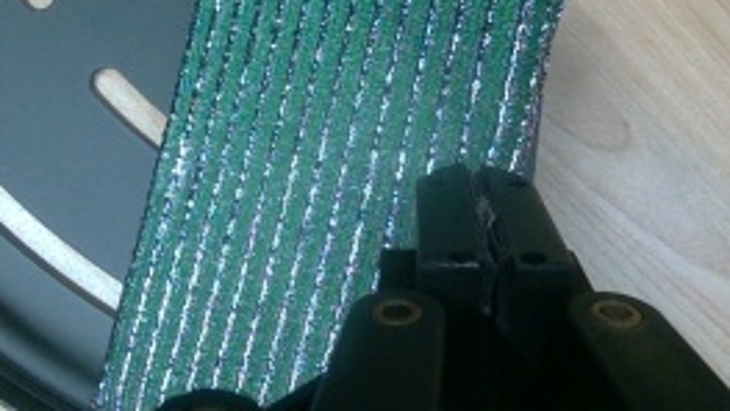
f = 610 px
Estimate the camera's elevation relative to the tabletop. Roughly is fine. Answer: 16cm
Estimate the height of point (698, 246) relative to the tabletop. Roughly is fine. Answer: 0cm
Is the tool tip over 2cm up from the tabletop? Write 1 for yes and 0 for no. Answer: 1
